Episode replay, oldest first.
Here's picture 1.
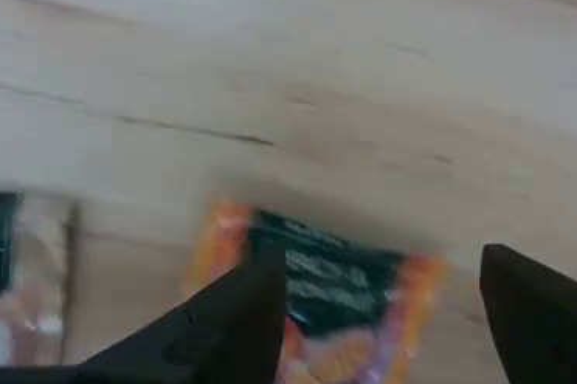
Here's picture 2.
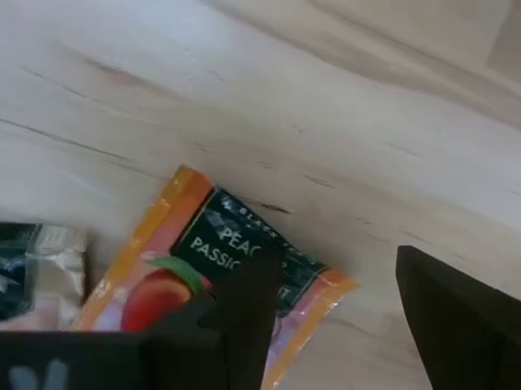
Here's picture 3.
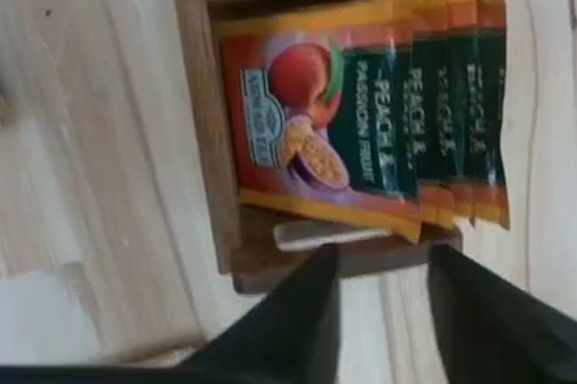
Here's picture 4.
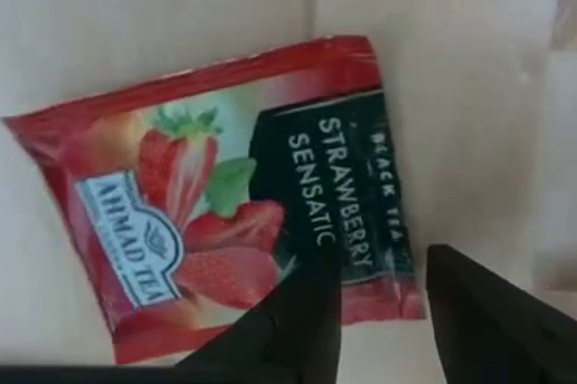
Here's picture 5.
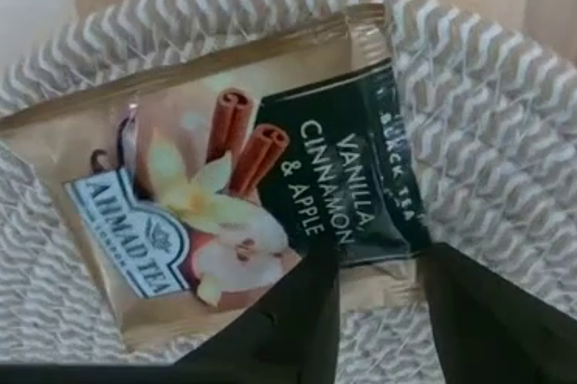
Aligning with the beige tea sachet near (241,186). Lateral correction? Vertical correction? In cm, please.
2.9 cm left, then 1.9 cm up.

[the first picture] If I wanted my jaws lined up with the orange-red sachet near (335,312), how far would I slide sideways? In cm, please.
1.1 cm left.

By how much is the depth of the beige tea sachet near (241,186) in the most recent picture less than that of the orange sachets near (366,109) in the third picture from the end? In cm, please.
3.4 cm.

